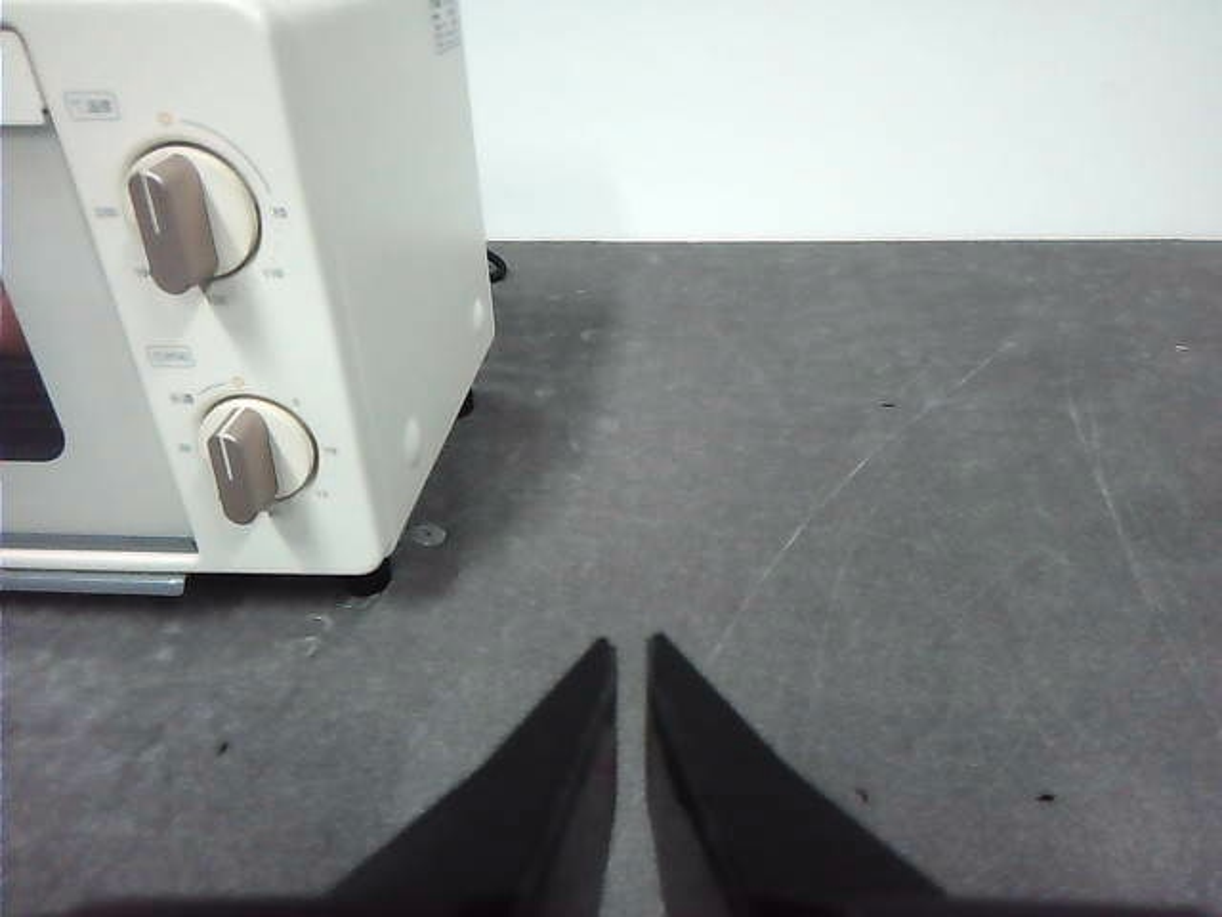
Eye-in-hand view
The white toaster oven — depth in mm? 249 mm
